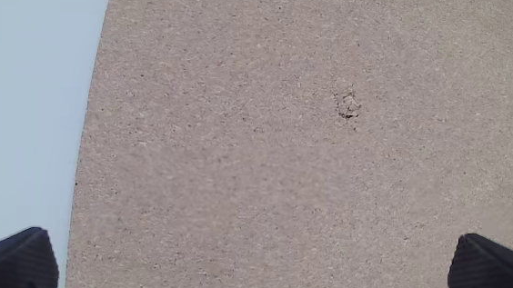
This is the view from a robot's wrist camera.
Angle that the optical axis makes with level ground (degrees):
81
